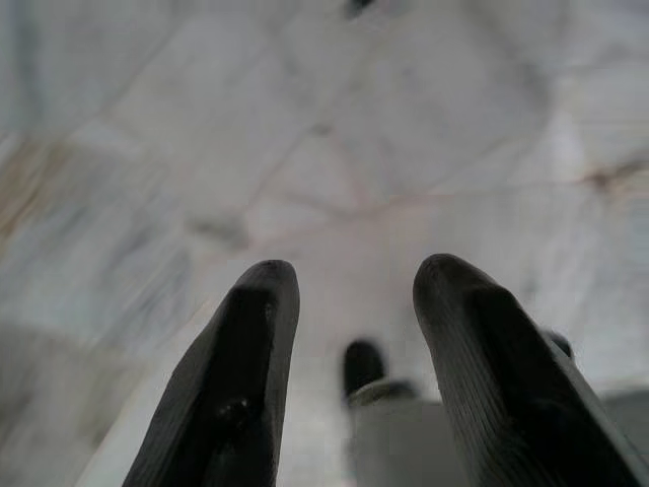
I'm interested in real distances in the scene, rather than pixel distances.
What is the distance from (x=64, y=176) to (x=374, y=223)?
23.26 inches

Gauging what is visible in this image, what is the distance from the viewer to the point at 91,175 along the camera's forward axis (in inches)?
30.54

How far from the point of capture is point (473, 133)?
0.765m

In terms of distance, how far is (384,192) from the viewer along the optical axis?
712 millimetres

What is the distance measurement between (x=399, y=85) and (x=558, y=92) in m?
0.303

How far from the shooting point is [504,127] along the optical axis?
767mm

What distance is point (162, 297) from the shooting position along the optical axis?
2.214ft

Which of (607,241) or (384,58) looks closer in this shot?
(607,241)

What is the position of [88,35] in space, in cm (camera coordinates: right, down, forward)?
(-48.3, -42.4, 83.3)

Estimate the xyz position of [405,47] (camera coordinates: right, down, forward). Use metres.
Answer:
(0.151, -0.384, 0.803)

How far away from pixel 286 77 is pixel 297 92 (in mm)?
40

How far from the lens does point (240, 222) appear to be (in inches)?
27.54

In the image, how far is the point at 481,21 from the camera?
81.2 centimetres

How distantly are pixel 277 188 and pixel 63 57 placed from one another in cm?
53.6

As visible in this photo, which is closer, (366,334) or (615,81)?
(366,334)

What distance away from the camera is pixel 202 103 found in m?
0.791
